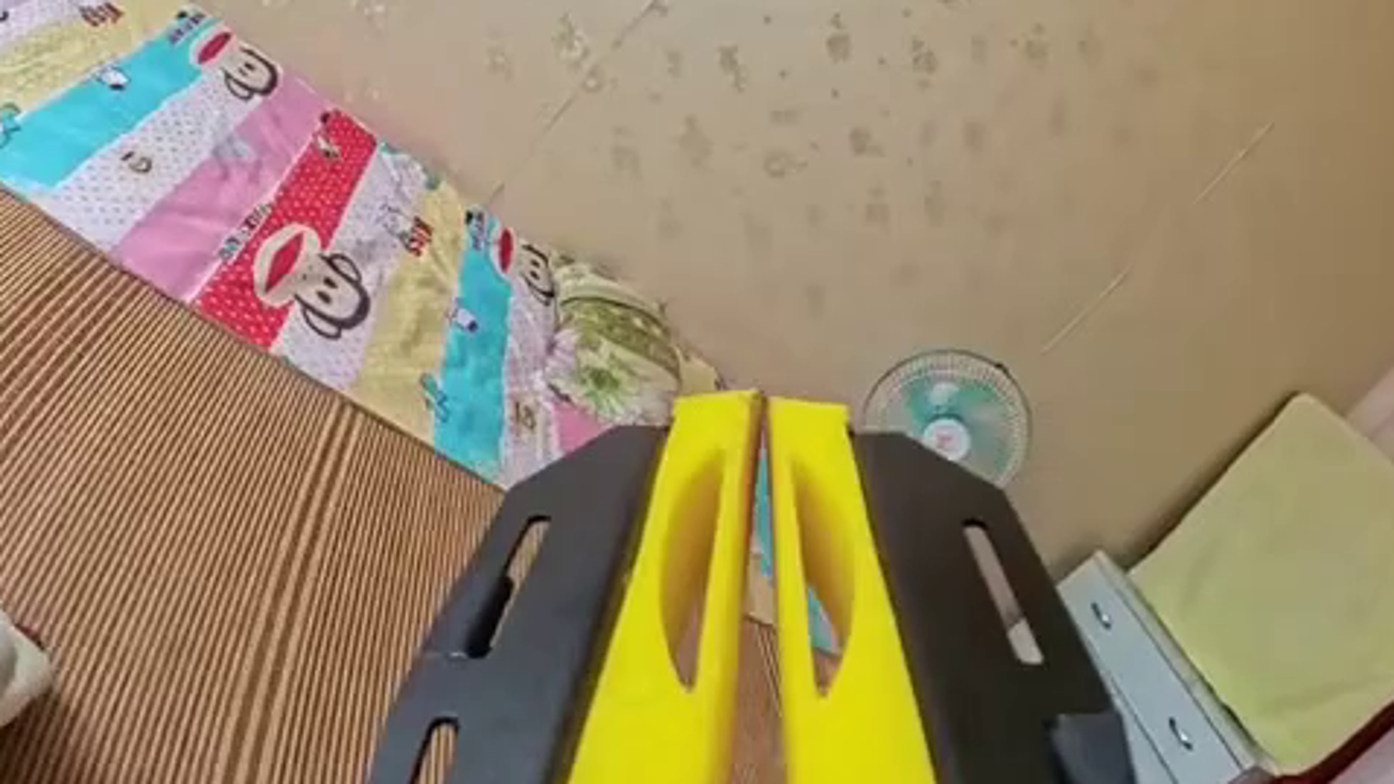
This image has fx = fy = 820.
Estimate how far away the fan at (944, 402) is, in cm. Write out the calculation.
Real span: about 39.1 cm
Edge pixels: (884, 377), (1027, 436)
Span in the image = sqrt((1027 - 884)^2 + (436 - 377)^2) = 155 px
Depth = focal length * real span / span in the image = 820 * 39.1 / 155 = 206.9 cm
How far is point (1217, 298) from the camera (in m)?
2.448
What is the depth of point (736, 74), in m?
1.779
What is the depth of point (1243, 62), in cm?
200.3
